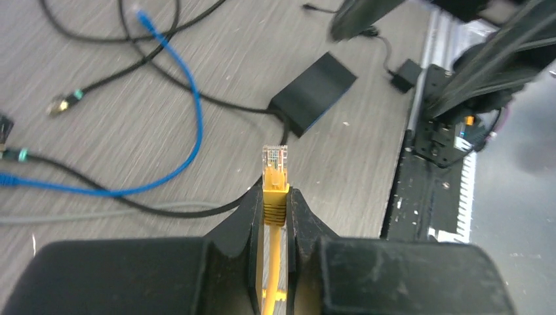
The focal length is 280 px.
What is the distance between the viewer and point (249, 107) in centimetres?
41.6

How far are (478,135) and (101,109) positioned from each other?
0.594 metres

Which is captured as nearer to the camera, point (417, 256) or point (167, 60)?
point (417, 256)

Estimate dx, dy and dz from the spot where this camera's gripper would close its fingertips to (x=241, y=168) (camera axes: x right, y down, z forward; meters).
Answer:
(-0.046, -0.005, 0.231)

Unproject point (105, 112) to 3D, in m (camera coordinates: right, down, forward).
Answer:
(-0.223, -0.059, 0.365)

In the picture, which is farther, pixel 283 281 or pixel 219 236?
pixel 283 281

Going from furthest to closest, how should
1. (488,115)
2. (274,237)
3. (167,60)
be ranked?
(488,115) > (167,60) > (274,237)

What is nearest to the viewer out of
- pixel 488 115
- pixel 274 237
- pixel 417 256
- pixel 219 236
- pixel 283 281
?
pixel 417 256

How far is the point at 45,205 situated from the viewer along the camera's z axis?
0.313 m

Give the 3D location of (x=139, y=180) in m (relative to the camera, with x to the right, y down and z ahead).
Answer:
(-0.170, 0.028, 0.345)

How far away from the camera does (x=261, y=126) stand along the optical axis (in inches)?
16.13

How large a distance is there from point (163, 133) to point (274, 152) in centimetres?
28.6

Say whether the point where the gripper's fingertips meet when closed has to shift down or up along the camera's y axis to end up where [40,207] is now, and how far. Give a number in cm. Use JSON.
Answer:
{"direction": "down", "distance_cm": 3.7}

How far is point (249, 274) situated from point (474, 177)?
51.5 centimetres

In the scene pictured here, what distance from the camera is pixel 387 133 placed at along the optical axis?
457mm

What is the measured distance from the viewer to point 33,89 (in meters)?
0.354

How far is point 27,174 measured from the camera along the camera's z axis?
1.048 ft

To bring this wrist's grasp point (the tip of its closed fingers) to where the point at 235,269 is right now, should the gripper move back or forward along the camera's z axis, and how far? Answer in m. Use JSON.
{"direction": "back", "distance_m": 0.101}

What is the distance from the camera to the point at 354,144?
1.430ft

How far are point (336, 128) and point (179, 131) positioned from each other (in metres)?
0.230

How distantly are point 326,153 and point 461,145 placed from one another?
245 mm

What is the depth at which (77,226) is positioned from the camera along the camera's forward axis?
31.4cm

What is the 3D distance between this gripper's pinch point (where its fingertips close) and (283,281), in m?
0.234

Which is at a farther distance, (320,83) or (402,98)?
(402,98)

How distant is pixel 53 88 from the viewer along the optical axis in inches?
14.18

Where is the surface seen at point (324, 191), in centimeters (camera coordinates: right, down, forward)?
(6.6, 4.7, 39.7)

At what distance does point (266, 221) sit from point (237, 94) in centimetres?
31.4
